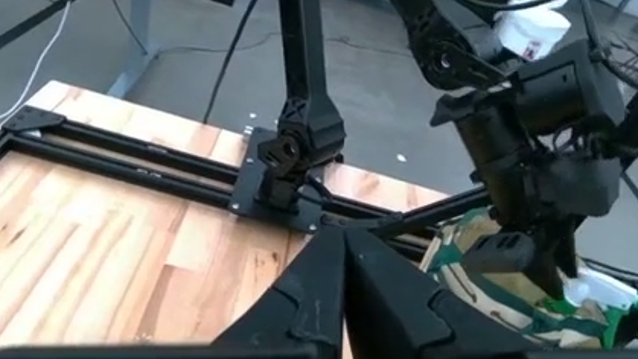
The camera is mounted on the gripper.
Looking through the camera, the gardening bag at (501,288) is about 51 centimetres away.
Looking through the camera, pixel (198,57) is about 274 centimetres away.
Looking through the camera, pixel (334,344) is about 6 centimetres away.
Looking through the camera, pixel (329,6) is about 420 centimetres away.
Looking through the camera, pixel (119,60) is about 249 centimetres away.
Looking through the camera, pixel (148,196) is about 65 centimetres away.
